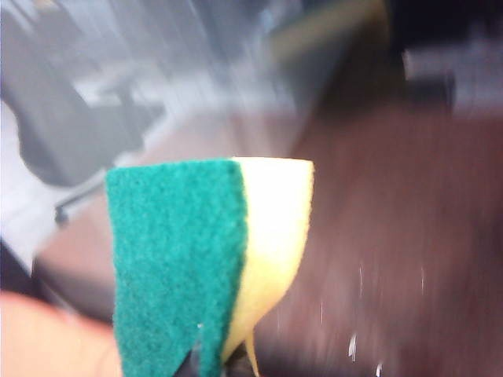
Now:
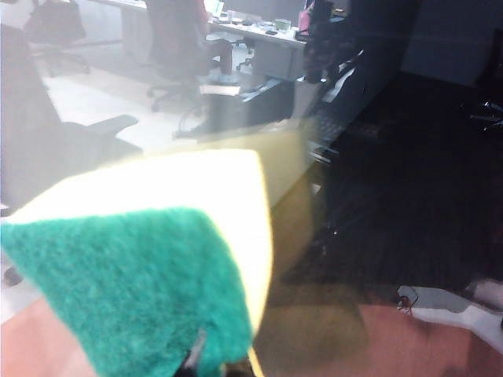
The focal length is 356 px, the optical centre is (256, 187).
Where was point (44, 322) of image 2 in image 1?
[101, 214]
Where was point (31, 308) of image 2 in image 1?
[87, 208]
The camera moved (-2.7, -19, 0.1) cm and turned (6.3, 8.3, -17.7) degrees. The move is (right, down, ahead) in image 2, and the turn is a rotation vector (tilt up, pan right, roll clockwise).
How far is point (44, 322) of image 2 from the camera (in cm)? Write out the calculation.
Same point in image 1: (101, 214)
Lens distortion: small
Corrected for the turn = (101, 214) rotated by (-6.3, -8.3, 17.7) degrees = (27, 196)
Shift in y = 196 − 322 = -126 px
Pixels from centre = 196 − 187 = 9 px
Depth = (focal length × move down − pixels from centre × move ahead) / shift = (356 × (-19) − 9 × 0.1) / (-126) = (-6764 − 0.9) / (-126) = -6764.9 / (-126) = 53.7 cm
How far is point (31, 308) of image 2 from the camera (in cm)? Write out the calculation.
Same point in image 1: (87, 208)
Lens distortion: small
Corrected for the turn = (87, 208) rotated by (-6.3, -8.3, 17.7) degrees = (14, 185)
Shift in y = 185 − 308 = -123 px
Pixels from centre = 185 − 187 = -2 px
Depth = (focal length × move down − pixels from centre × move ahead) / shift = (356 × (-19) − (-2) × 0.1) / (-123) = (-6764 − (-0.2)) / (-123) = -6763.8 / (-123) = 55.0 cm
